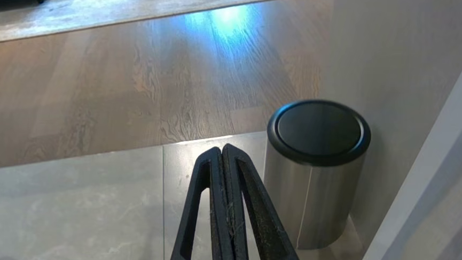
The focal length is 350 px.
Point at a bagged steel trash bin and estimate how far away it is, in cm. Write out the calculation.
Position in the image: (318, 130)
Edge pixels: (265, 160), (356, 187)
Size in the image = √((356 - 265)² + (187 - 160)²) = 95 px
Physical size ≈ 20.3 cm
Depth = focal length × physical size / size in the image = 350 × 20.3 / 95 = 74.8 cm
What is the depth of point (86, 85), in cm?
147.2
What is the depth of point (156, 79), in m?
1.447
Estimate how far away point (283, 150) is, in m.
0.715
